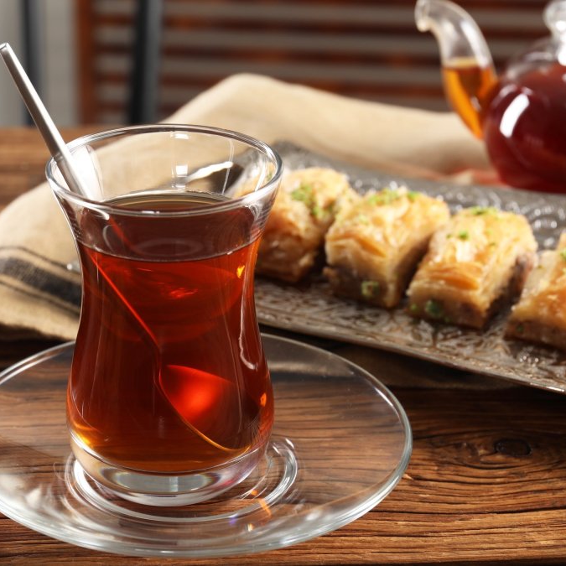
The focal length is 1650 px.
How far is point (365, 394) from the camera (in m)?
0.429
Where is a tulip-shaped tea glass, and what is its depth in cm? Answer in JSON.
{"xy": [168, 309], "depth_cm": 38.8}
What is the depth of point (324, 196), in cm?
55.2
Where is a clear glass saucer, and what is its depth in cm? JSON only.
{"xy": [251, 516], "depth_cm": 38.6}
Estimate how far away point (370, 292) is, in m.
0.509
